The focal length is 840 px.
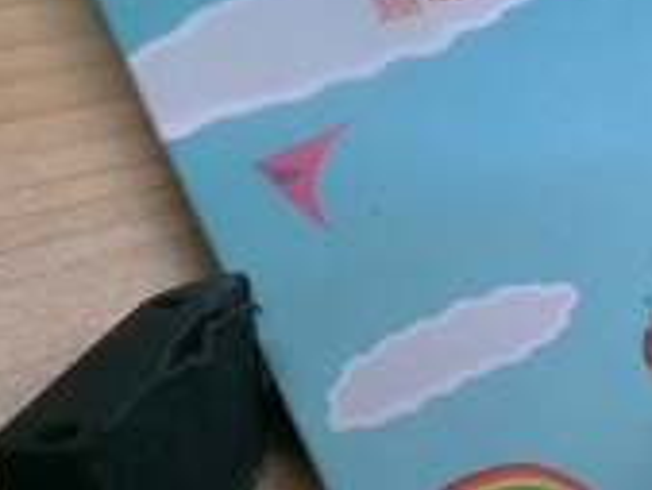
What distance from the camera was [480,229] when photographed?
3.66 inches

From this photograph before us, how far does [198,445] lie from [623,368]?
0.04 meters

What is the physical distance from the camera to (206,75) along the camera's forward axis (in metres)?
0.10

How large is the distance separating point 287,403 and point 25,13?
0.08 meters

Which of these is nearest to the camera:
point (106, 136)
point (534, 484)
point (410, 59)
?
point (534, 484)

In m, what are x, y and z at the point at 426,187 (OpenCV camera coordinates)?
(0.012, -0.007, 0.096)

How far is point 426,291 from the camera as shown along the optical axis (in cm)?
9.1

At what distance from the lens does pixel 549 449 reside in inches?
3.32

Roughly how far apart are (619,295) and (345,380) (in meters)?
0.03

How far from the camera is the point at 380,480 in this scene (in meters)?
0.08

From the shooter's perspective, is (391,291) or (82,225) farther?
(82,225)

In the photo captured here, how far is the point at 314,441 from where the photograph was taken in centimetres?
8.5

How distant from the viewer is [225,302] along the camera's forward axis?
84mm

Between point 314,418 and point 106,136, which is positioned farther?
point 106,136

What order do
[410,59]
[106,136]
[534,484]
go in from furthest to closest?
[106,136] > [410,59] > [534,484]

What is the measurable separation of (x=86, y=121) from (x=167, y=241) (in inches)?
0.87

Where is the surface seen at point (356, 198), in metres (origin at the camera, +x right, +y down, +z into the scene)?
(0.004, -0.005, 0.096)

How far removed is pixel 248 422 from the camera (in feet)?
0.28

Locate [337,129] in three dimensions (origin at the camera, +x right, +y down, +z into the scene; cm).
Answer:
(0.2, -1.3, 10.0)

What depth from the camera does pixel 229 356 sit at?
8.2 cm

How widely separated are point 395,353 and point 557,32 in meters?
0.05
